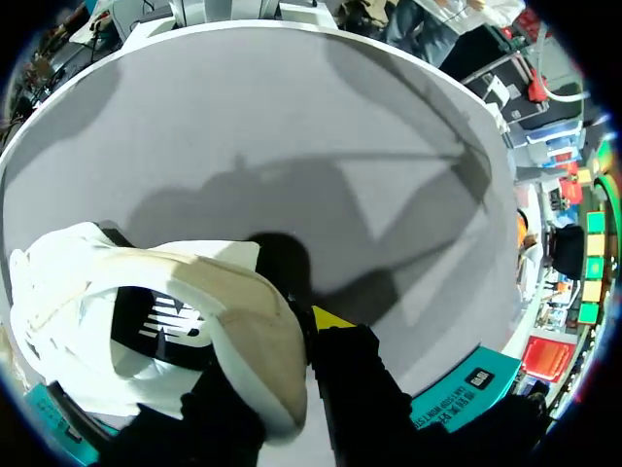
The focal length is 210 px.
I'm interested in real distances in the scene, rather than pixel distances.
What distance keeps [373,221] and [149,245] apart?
0.225 m

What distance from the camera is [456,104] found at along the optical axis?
278 mm

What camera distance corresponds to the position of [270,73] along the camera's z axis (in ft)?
0.603

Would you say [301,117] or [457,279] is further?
[457,279]

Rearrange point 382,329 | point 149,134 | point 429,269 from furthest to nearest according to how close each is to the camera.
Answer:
point 429,269 > point 382,329 > point 149,134

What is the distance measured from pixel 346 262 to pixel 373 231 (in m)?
0.045

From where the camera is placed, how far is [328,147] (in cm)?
19.8

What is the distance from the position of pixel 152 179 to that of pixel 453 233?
383 mm

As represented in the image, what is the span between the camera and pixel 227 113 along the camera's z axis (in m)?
0.172

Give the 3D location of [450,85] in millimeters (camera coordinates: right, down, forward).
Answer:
(335, -333, 283)

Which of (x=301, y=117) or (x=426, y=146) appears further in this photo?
(x=426, y=146)

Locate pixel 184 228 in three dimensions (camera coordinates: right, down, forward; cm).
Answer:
(-10.6, -0.3, 16.2)

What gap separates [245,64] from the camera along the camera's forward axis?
0.579ft

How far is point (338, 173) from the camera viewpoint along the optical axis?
0.199 m

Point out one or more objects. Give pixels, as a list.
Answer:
- heel collar (254, 322)

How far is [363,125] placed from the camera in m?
0.210

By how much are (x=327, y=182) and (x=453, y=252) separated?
22.2cm

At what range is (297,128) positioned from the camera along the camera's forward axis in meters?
0.190
